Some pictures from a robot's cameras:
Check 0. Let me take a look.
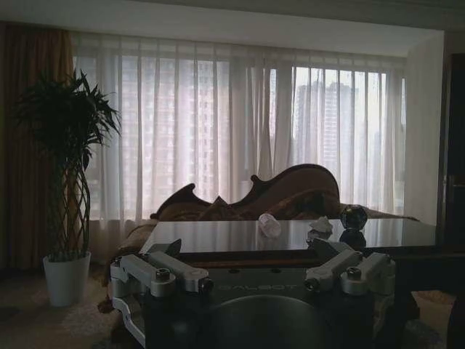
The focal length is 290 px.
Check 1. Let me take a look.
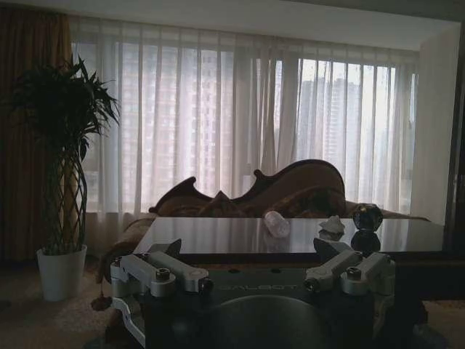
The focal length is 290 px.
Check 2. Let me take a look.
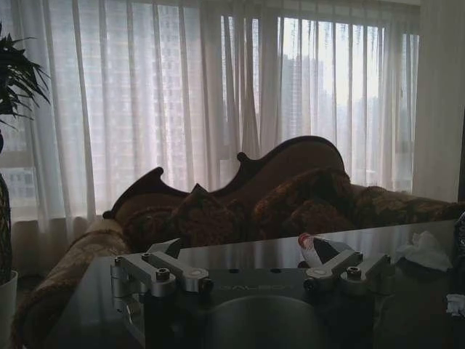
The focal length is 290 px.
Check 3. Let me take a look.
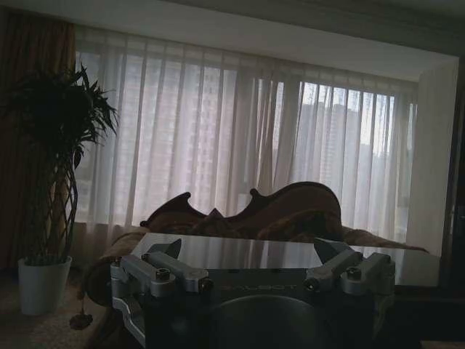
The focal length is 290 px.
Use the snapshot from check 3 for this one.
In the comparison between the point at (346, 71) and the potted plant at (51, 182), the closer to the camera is the potted plant at (51, 182).
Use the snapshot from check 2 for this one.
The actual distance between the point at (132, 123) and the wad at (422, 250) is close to 7.0 ft.
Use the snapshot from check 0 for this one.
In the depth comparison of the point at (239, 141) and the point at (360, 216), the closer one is the point at (360, 216).
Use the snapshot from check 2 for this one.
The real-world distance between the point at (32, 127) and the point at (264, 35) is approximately 6.5 ft.
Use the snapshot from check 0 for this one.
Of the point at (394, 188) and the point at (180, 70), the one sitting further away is the point at (394, 188).
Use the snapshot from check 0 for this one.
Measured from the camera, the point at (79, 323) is 6.1 ft away.
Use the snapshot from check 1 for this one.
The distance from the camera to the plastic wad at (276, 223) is 2.9 ft.
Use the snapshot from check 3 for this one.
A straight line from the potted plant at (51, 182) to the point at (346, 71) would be 9.9 ft long.
